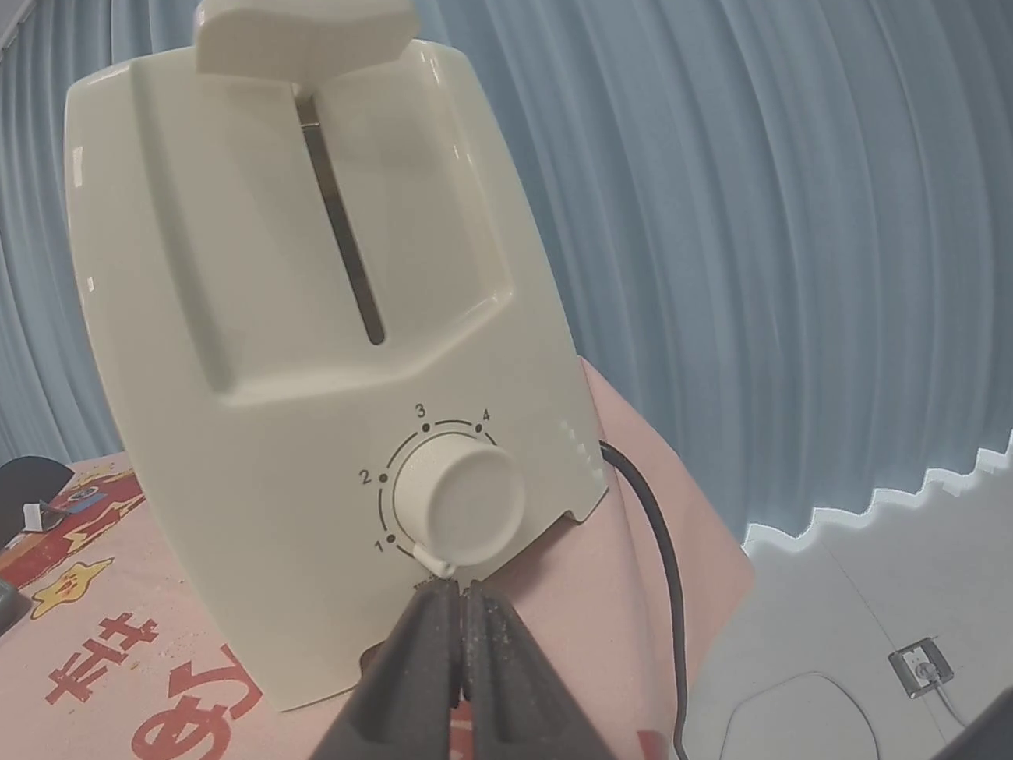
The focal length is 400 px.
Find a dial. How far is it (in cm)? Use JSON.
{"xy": [457, 503], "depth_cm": 8.4}
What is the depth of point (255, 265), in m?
0.078
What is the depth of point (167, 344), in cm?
6.6
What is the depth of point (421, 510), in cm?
8.2
